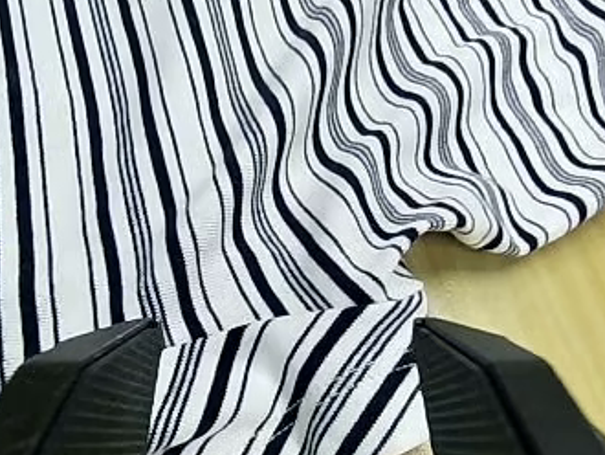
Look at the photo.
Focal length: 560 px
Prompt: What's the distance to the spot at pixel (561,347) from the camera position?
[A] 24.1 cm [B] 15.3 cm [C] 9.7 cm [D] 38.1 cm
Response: [B] 15.3 cm

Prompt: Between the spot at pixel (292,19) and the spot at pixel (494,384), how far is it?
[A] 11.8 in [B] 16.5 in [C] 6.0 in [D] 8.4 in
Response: [C] 6.0 in

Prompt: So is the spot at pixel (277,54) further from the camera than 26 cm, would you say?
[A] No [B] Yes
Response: [A] No

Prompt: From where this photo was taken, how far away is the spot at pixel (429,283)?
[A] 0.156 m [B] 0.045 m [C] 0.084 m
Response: [A] 0.156 m

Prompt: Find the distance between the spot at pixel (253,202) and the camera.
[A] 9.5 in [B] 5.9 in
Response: [B] 5.9 in

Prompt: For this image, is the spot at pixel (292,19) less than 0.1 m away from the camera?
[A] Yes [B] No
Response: [B] No

